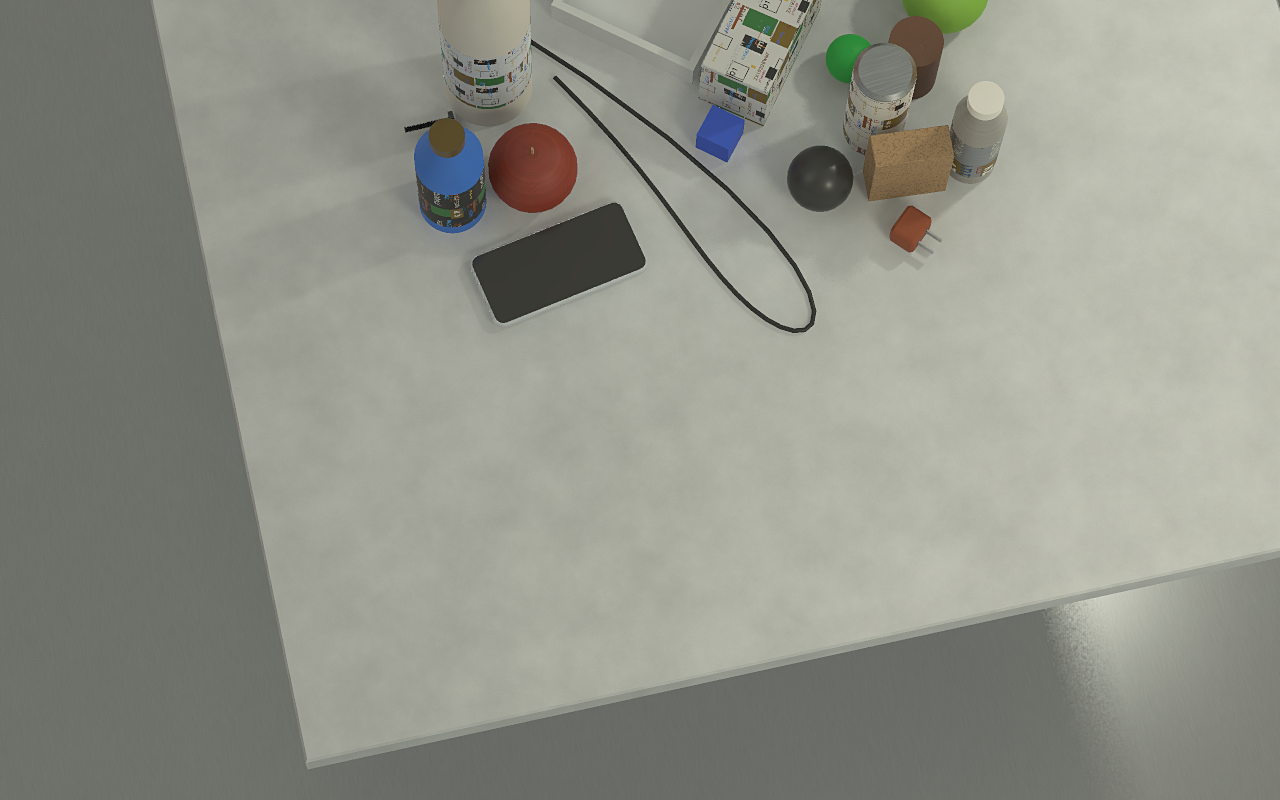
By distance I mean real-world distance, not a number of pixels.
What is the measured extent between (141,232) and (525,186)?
1.085 m

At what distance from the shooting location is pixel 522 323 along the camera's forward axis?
3166 millimetres

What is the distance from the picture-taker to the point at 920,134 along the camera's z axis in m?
3.135

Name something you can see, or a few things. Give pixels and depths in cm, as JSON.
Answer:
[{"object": "block", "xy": [720, 133], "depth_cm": 318.8}]

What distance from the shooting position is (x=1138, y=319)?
317.6 centimetres

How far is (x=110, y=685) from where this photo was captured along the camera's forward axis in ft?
13.021

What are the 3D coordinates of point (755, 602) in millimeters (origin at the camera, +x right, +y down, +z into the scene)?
(96, 168, 3096)

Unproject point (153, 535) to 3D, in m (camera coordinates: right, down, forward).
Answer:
(-0.525, 0.146, 4.019)

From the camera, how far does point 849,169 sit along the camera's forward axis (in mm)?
3167

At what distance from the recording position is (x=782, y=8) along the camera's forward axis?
3173 mm

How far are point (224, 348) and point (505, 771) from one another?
0.929 m

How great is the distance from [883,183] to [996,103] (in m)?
0.136

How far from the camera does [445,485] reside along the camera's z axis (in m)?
3.122

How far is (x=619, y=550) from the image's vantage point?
3.108 meters

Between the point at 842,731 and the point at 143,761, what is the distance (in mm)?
742
